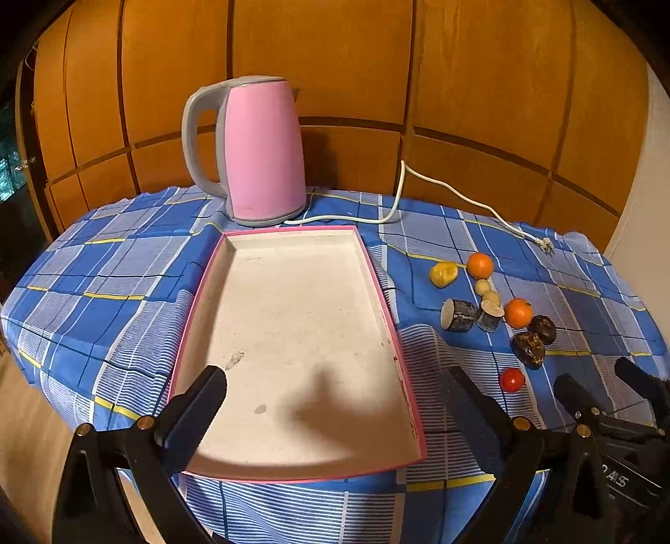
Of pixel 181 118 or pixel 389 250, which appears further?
pixel 181 118

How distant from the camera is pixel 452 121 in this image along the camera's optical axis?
0.397m

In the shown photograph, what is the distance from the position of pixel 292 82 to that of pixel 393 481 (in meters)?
0.621

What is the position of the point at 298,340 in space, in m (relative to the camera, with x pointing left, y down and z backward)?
(0.033, 0.046, -0.242)

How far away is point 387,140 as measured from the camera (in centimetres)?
45.4

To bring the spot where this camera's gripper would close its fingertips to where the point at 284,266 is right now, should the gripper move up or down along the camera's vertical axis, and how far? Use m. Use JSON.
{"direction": "up", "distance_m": 0.067}

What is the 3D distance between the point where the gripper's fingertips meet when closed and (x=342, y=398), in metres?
0.087

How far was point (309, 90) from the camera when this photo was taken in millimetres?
395

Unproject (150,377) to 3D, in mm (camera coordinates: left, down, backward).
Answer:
(177, 83, -194)

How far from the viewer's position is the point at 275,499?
137 mm

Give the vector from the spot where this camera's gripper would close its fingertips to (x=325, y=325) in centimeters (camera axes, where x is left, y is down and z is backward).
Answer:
(0.8, -0.1, -12.6)

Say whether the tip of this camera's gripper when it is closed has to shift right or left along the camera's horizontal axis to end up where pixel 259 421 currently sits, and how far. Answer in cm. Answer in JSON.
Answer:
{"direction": "left", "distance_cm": 5.8}

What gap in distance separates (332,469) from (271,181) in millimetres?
369

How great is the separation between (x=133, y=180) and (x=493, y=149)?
0.967 meters

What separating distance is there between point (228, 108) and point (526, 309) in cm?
47.8

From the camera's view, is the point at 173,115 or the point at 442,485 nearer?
the point at 442,485

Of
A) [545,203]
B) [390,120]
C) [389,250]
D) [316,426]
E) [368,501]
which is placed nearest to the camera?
[368,501]

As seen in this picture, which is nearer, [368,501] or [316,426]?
[368,501]

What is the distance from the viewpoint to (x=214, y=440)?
0.163 metres

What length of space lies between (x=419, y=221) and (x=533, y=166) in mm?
347

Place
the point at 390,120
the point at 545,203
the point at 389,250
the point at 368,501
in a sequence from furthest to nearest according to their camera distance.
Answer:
the point at 545,203 > the point at 390,120 > the point at 389,250 > the point at 368,501

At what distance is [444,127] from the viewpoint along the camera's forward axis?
41.0 centimetres

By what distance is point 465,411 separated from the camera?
7.8 cm

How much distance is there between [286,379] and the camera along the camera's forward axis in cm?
21.0

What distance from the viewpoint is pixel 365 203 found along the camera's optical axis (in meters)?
0.478

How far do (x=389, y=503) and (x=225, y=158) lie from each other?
0.447 metres

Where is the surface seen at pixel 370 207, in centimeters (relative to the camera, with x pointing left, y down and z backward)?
(-7.0, -16.0, -46.6)
